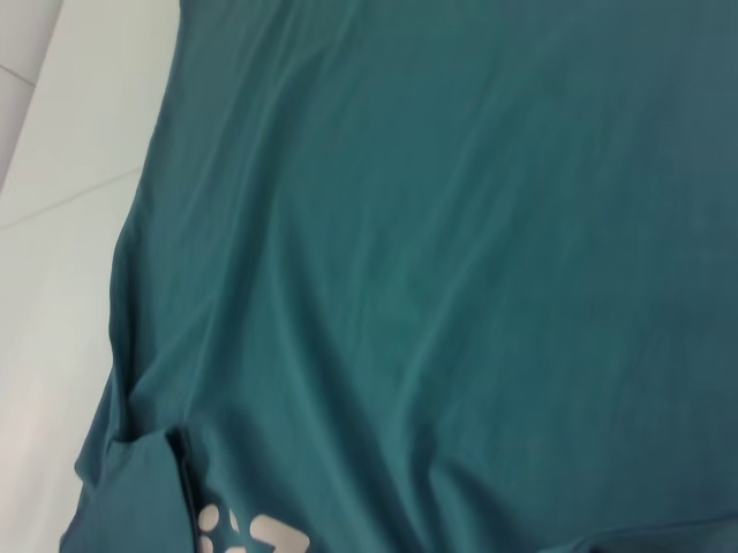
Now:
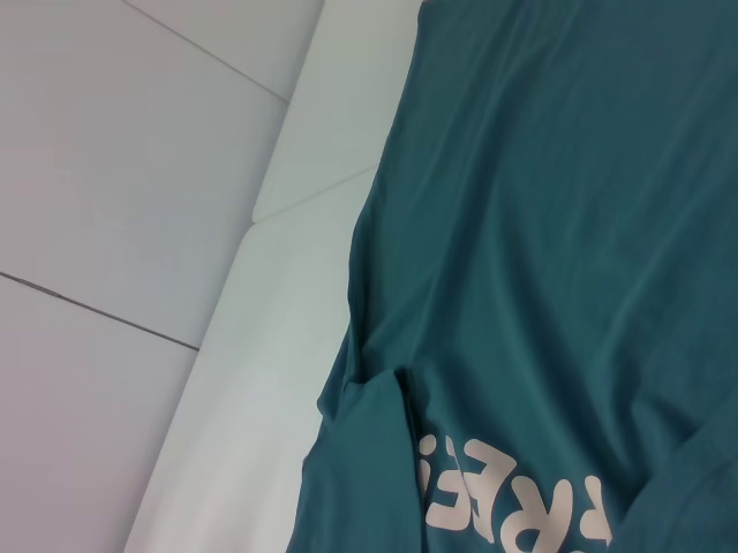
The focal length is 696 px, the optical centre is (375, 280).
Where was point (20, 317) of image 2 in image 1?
out of view
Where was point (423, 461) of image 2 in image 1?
[204, 538]
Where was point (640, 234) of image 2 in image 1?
[429, 274]
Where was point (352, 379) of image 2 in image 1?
[116, 437]
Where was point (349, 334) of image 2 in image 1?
[113, 380]
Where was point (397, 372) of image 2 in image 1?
[169, 434]
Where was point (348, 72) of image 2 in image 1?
[103, 55]
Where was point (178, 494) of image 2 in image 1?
out of view
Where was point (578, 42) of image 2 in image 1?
[355, 48]
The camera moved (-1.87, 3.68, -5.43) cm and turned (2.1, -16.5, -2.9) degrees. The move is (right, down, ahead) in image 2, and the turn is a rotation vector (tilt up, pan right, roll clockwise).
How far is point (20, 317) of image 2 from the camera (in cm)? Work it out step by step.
In image 1: out of view, so can't triangulate
Depth ≈ 83.5 cm
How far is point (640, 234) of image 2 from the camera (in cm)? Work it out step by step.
In image 1: (429, 274)
Lens distortion: small
Without the rotation = (429, 274) rotated by (-2.1, 16.5, 2.9) degrees = (641, 308)
Parallax in y = 308 - 234 = 74 px
Pixels from centre = 308 - 280 = 28 px
Depth = (focal length × move down - pixels from centre × move ahead) / parallax = (696 × 3.68 - 28 × (-5.43)) / 74 = (2561.28 - (-152.04)) / 74 = 2713.32 / 74 = 36.7 cm
